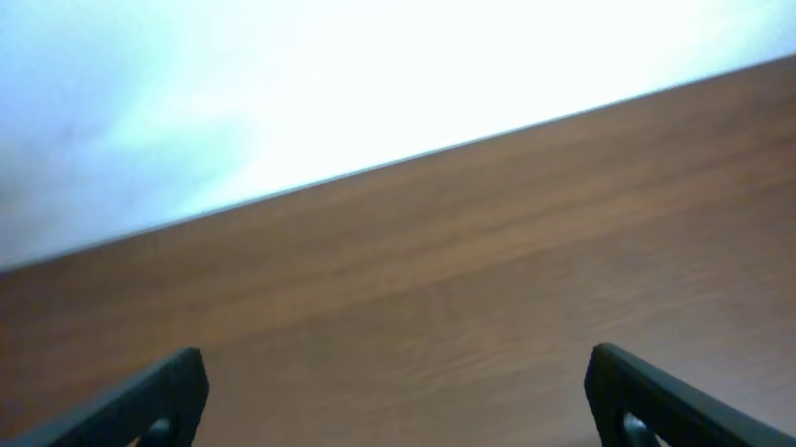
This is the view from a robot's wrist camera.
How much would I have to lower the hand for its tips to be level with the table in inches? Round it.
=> ~13 inches
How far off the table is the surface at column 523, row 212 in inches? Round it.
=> ~0 inches
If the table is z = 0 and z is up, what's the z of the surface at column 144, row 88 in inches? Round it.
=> ~8 inches
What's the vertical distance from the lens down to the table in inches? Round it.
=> ~17 inches
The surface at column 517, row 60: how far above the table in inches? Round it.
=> ~5 inches
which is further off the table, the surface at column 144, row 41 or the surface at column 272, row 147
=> the surface at column 144, row 41
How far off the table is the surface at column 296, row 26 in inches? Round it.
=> ~9 inches
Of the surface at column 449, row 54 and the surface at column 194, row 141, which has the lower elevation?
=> the surface at column 194, row 141
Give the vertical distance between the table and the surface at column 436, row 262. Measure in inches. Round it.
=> ~0 inches
